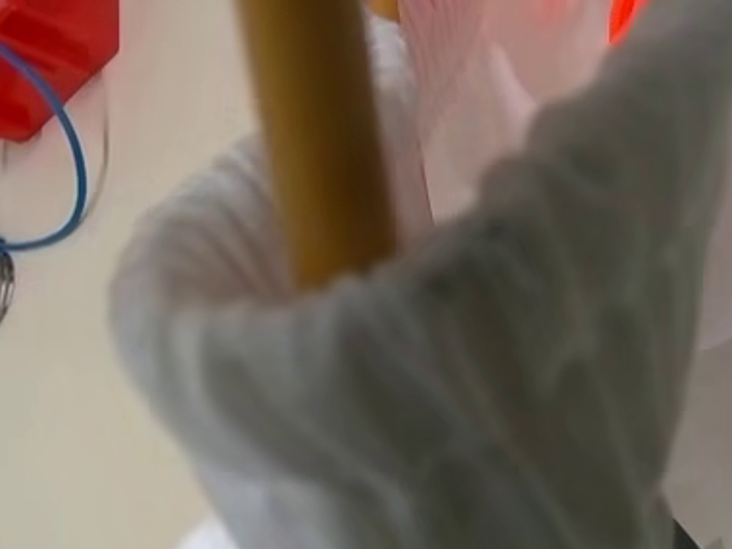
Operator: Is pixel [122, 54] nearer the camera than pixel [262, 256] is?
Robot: Nope.
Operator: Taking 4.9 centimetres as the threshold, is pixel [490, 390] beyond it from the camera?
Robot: Yep.
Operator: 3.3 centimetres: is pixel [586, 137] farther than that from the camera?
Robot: Yep.
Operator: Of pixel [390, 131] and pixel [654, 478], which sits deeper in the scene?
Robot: Pixel [390, 131].
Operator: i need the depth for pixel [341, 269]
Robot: 6.4 centimetres.
